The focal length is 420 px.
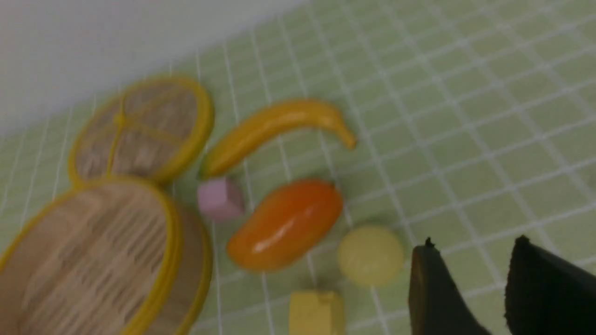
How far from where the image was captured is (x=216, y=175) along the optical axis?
18.52 inches

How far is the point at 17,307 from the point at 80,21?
1.278 feet

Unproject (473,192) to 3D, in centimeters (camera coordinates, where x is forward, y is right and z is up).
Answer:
(36.4, 14.3, -1.5)

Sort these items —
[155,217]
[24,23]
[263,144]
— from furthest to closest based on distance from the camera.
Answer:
[24,23] > [263,144] > [155,217]

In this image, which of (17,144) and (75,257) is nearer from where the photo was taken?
(75,257)

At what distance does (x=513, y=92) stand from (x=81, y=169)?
1.658 ft

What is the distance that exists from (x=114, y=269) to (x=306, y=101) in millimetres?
261

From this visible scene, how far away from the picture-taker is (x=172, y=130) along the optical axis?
0.512 m

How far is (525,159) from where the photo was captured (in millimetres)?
363

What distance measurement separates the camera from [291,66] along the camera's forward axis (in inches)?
21.25

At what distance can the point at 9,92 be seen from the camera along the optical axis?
675 millimetres

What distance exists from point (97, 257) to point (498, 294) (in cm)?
38.1

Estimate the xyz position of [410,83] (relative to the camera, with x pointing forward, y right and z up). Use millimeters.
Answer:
(455, 111, 99)

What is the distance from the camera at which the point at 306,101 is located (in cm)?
46.0

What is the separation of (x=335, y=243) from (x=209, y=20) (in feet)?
1.327

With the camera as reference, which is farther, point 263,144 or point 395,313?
point 263,144

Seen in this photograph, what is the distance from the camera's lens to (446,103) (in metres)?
0.423

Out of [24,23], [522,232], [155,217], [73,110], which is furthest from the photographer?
[73,110]

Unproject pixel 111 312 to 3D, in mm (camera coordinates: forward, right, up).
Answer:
(392, -180, -127)

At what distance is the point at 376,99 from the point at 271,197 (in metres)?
0.172

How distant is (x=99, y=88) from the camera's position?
674mm

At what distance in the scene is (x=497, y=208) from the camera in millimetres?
349

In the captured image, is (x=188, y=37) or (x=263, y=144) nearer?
(x=263, y=144)
